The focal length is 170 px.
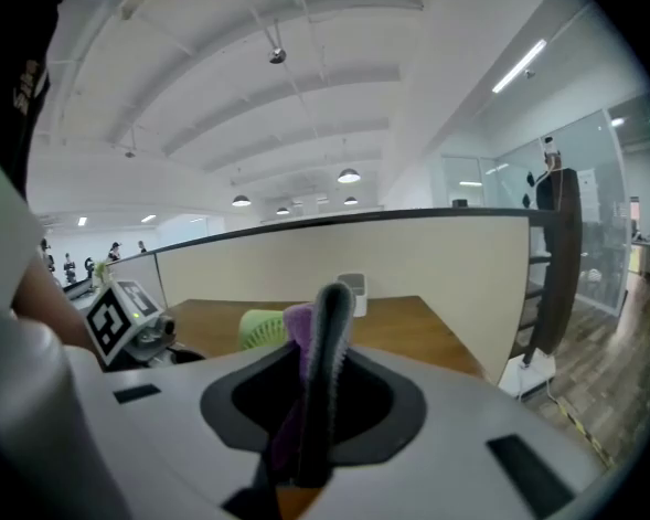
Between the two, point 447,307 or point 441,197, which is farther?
point 441,197

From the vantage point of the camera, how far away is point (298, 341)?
0.309 ft

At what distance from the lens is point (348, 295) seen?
9.6cm

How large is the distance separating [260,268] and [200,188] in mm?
5458

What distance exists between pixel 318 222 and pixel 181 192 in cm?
536.2

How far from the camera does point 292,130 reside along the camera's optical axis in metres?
3.359

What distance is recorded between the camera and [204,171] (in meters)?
4.082

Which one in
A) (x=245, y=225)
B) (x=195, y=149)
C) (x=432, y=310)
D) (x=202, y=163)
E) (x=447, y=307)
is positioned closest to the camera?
(x=432, y=310)

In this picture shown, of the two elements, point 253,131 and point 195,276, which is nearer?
point 195,276

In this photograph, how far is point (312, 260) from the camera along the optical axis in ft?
1.811

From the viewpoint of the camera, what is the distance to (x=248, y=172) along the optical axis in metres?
4.659

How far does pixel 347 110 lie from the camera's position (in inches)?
114.54

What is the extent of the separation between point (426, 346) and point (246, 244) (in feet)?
2.046

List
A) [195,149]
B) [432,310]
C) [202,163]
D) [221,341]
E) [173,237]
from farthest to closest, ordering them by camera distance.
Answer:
[173,237]
[202,163]
[195,149]
[432,310]
[221,341]

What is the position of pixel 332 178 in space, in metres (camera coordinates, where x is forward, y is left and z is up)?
(5.481, -0.282, 2.867)

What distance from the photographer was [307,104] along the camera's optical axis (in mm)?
2653

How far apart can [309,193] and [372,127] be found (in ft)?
10.723

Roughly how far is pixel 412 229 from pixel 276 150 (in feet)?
15.670

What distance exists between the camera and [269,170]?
4.744 meters

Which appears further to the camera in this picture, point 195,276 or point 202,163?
point 202,163

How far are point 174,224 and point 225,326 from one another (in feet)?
21.016

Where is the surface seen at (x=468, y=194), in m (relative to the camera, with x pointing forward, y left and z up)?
(2.692, -2.957, 1.331)

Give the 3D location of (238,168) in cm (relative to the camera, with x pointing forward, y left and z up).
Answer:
(436.1, 262.5, 282.0)
